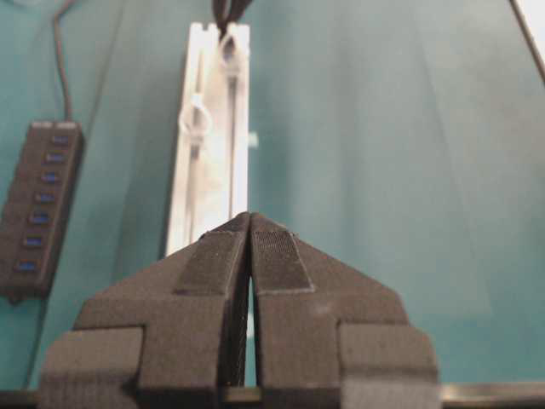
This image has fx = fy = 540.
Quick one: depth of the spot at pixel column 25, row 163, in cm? That's 45.5 centimetres.
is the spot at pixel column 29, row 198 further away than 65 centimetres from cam no
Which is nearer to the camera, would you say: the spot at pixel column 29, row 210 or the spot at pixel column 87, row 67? The spot at pixel column 29, row 210 is closer.
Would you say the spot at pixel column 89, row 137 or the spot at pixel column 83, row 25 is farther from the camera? The spot at pixel column 83, row 25 is deeper.
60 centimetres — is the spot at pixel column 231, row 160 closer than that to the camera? yes
